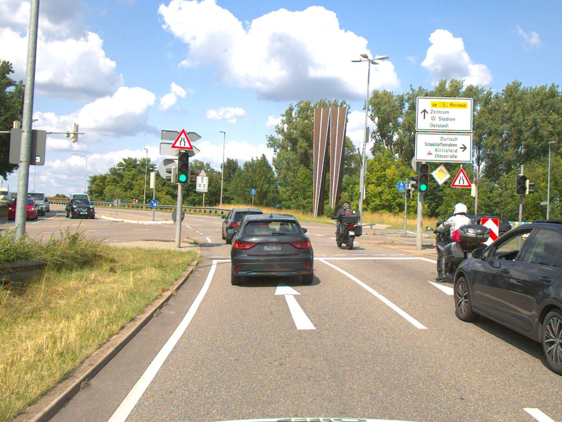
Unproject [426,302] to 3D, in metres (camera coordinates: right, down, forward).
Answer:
(2.44, 1.47, 9.48)

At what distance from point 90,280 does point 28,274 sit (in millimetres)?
993

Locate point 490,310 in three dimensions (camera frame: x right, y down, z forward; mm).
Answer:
(2669, 1207, 7178)

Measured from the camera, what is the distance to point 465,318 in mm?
8154

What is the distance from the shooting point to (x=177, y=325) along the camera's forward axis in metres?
7.57

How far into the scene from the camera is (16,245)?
8596mm

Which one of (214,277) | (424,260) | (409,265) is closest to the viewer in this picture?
(214,277)

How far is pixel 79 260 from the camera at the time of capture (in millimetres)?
11780

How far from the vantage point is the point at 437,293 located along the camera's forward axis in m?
10.6

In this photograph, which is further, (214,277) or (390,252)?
(390,252)

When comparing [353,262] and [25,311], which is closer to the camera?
[25,311]

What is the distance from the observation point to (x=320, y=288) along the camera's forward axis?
11.1 m

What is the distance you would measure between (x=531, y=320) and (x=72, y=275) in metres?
7.65

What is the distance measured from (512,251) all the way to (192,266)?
29.5ft

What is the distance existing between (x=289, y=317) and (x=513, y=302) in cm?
308

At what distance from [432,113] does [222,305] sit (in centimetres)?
1600

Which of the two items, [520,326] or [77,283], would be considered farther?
[77,283]

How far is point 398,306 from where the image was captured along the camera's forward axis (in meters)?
9.01

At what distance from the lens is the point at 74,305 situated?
783 centimetres

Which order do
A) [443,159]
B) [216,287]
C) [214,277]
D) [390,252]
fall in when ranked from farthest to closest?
1. [443,159]
2. [390,252]
3. [214,277]
4. [216,287]

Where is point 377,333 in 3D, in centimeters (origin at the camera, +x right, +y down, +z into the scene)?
(121, 146, 707)

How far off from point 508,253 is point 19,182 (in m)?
7.92

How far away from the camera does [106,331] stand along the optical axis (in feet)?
21.7
